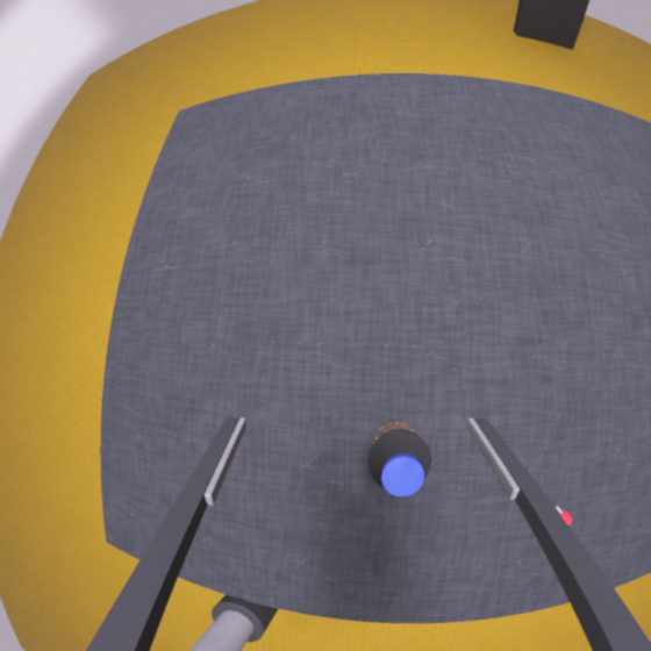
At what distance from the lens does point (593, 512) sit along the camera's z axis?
288 mm

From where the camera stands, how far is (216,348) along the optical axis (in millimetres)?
446

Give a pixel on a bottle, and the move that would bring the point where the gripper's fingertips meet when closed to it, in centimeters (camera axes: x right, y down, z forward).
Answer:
(402, 466), offset (4.2, 6.4, 9.8)

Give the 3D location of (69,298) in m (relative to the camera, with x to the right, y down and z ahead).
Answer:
(-1.844, -0.197, 1.771)

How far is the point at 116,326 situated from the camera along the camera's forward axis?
19.53 inches

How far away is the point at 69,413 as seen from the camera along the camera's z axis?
156.9 cm

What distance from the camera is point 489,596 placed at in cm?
29.2

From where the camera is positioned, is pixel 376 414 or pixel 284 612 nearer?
pixel 376 414

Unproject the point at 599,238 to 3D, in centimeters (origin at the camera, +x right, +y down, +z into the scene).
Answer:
(44.3, -14.0, 36.9)

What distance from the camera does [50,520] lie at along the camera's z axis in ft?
4.742

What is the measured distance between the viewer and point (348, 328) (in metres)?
0.416

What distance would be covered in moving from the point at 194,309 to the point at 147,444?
0.236 meters

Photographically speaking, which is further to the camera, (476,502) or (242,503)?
(242,503)

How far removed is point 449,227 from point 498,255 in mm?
81

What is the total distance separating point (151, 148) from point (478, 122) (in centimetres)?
240.3

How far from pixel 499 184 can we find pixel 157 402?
643 mm

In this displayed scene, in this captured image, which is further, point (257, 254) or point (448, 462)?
point (257, 254)

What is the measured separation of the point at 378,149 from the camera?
47.1cm
